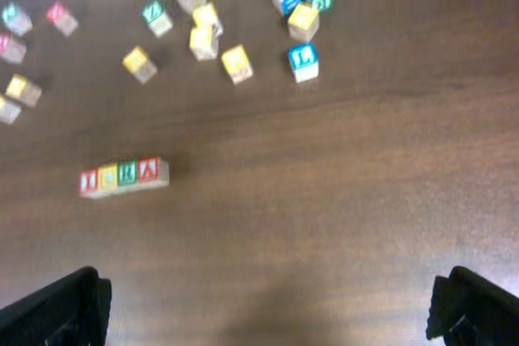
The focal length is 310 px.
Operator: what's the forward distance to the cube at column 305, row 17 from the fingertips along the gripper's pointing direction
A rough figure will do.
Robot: approximately 40 cm
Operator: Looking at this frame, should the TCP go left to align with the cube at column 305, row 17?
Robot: no
